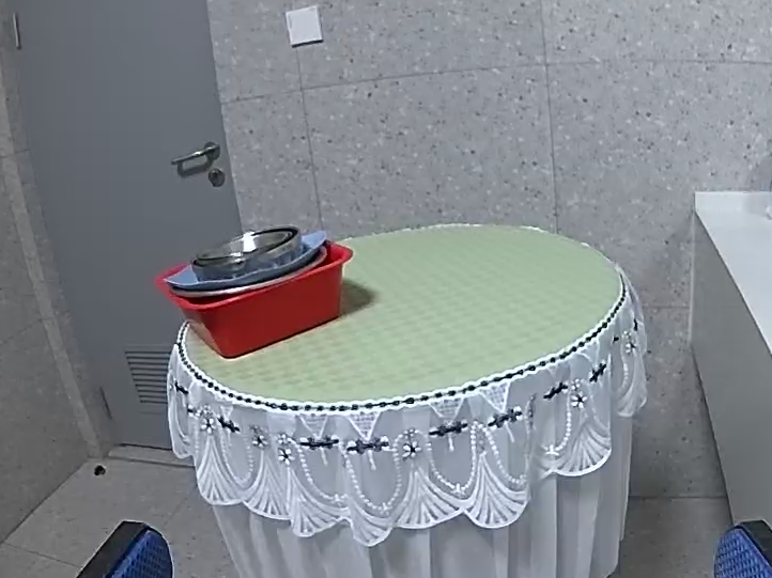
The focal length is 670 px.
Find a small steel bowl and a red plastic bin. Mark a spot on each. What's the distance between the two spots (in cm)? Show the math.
Small steel bowl: pixel (265, 249), depth ≈ 101.4 cm
Red plastic bin: pixel (241, 322), depth ≈ 94.2 cm
Difference in the image plane ≈ 11.7 cm
Depth difference = 101.4 - 94.2 = 7.2 cm
Total distance = √(difference in the image plane² + depth difference²) = √(11.7² + 7.2²) = 13.7 cm
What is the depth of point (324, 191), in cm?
201.3
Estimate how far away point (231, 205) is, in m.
2.124
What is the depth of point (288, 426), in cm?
81.2
